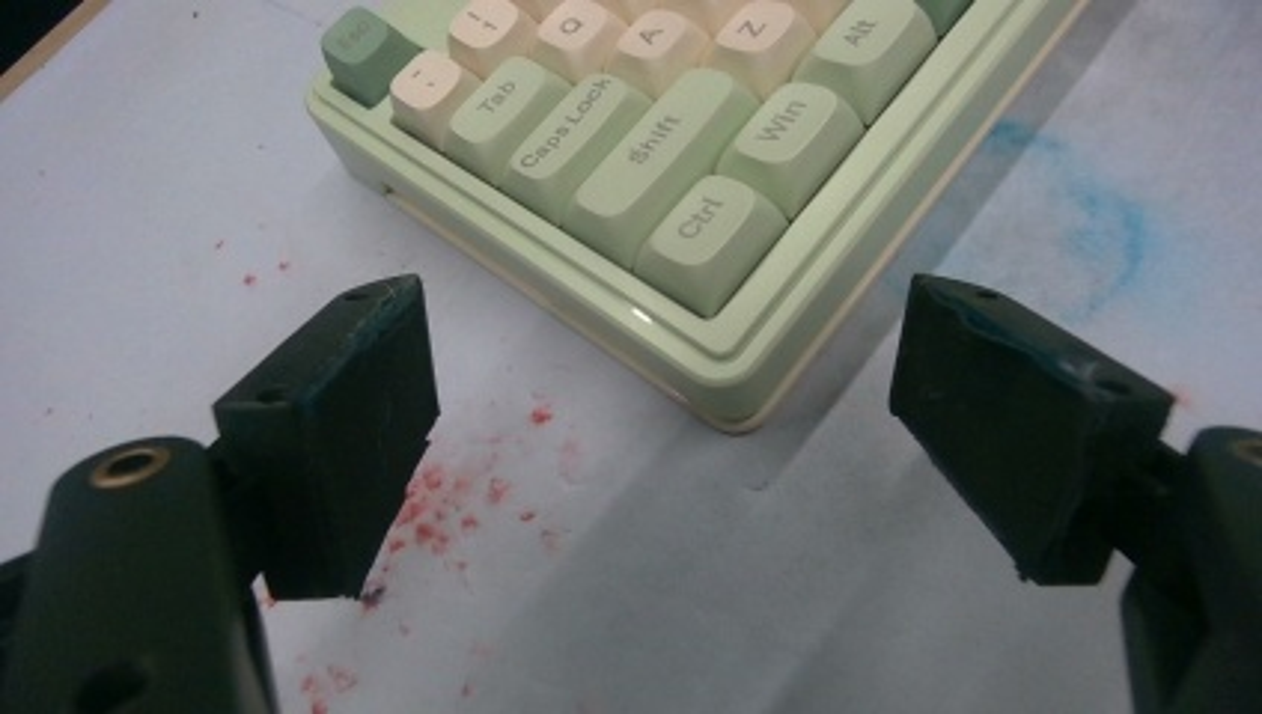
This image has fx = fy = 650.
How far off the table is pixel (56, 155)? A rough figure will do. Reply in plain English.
Relative to the table, the height of pixel (56, 155) is 0mm.
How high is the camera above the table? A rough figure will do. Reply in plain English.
The camera is 117mm above the table.
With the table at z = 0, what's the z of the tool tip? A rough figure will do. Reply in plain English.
The tool tip's height over the table is 25mm.
